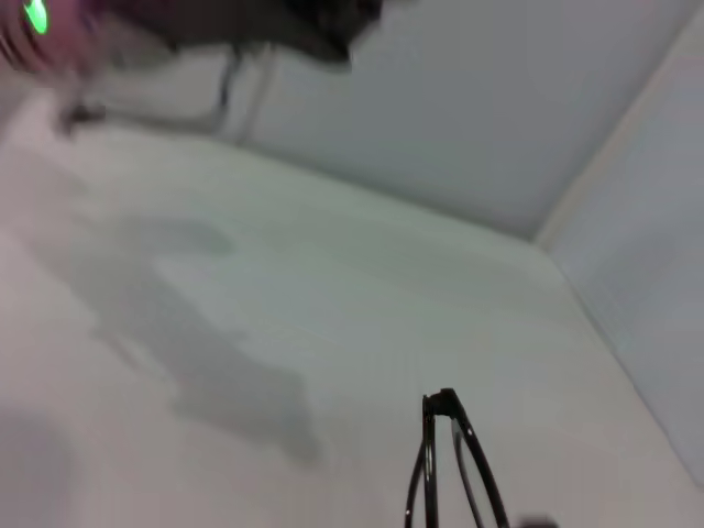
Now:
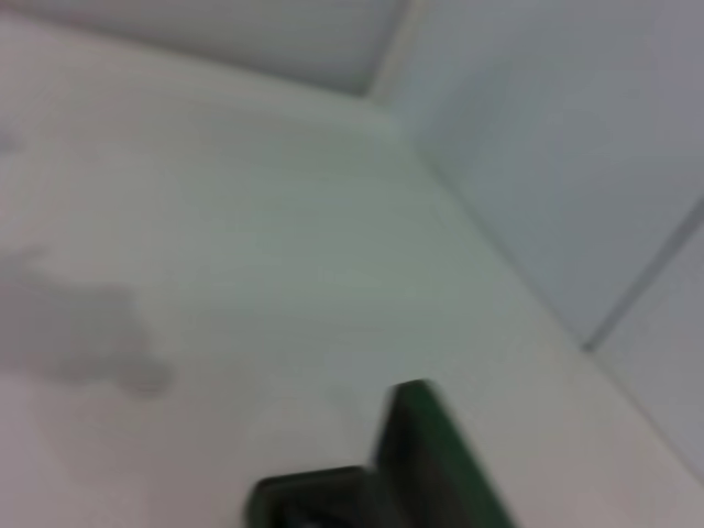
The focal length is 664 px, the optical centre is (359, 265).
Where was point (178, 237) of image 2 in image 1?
[370, 361]
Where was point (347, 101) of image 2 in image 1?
[533, 258]
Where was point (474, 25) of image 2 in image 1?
[669, 216]
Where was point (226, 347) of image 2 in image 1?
[394, 468]
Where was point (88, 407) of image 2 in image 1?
[282, 493]
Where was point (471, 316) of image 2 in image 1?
[625, 494]
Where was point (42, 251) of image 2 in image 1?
[268, 353]
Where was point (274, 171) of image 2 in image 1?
[457, 314]
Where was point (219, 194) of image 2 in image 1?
[408, 328]
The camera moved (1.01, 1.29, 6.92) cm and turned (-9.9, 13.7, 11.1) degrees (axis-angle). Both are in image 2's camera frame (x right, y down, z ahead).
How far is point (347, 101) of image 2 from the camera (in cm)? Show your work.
In image 1: (533, 258)
Lens distortion: small
Corrected for the turn = (533, 258) rotated by (9.9, -13.7, -11.1) degrees = (357, 126)
Disparity in y = 126 - 101 = 25 px
Pixels from centre = 126 - 265 = -139 px
Depth = (focal length * move down - pixels from centre * move ahead) / disparity = (664 * 1.29 - (-139) * 6.92) / 25 = (856.56 - (-961.88)) / 25 = 1818.44 / 25 = 72.7 cm
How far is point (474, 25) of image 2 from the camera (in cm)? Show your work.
In image 1: (669, 216)
Lens distortion: small
Corrected for the turn = (669, 216) rotated by (9.9, -13.7, -11.1) degrees = (475, 64)
Disparity in y = 64 - 25 = 39 px
Pixels from centre = 64 - 265 = -201 px
Depth = (focal length * move down - pixels from centre * move ahead) / disparity = (664 * 1.29 - (-201) * 6.92) / 39 = (856.56 - (-1390.92)) / 39 = 2247.48 / 39 = 57.6 cm
